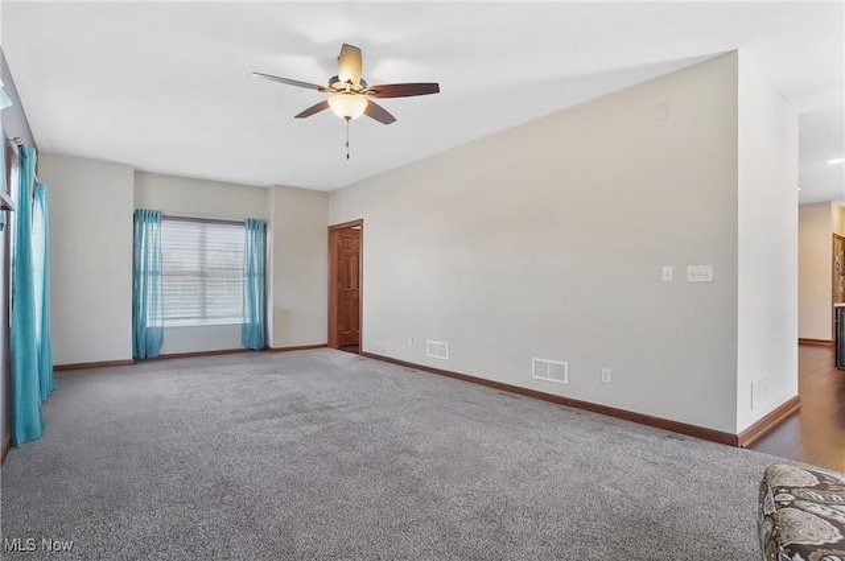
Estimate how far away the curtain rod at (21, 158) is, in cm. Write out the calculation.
Endpoints: (6, 139), (11, 189)
Physical size ≈ 37.5 cm
Size in the image = √((11 − 6)² + (189 − 139)²) = 50 px
Focal length ≈ 440 px
Depth = focal length × physical size / size in the image = 440 × 37.5 / 50 = 330.0 cm
